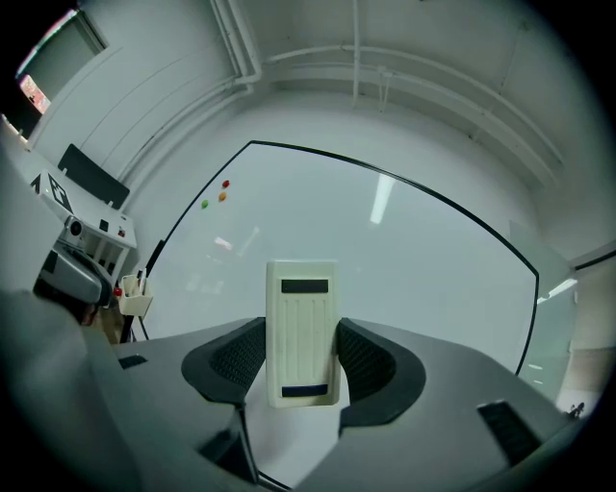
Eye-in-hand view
- depth to the spot at pixel (436, 205): 276 millimeters.
- distance from camera to the spot at pixel (294, 148): 451 millimeters.
- closest between the spot at pixel (315, 162) and the spot at pixel (262, 236): The spot at pixel (262, 236).
